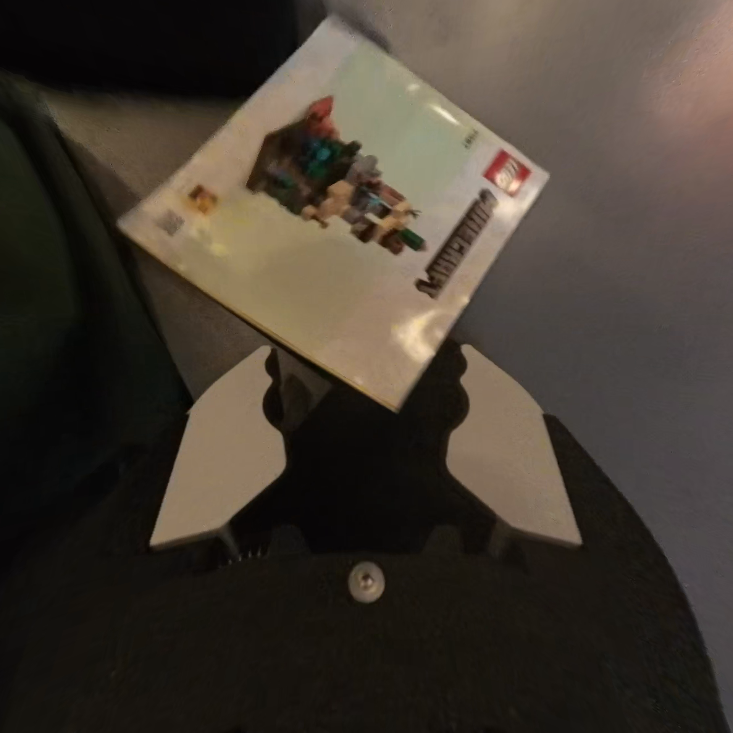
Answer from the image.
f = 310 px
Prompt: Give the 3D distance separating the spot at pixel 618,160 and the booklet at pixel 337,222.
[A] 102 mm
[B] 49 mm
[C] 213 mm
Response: [C]

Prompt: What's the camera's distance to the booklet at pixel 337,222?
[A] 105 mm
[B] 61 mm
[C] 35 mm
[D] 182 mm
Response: [D]

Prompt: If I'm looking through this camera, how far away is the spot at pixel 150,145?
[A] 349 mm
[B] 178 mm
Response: [B]

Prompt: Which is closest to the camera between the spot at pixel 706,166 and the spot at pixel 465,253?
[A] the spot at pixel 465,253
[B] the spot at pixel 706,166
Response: [A]

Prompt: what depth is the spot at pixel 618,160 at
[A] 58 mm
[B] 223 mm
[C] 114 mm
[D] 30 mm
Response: [B]

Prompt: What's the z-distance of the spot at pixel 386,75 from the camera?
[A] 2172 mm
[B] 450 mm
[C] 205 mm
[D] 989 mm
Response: [C]

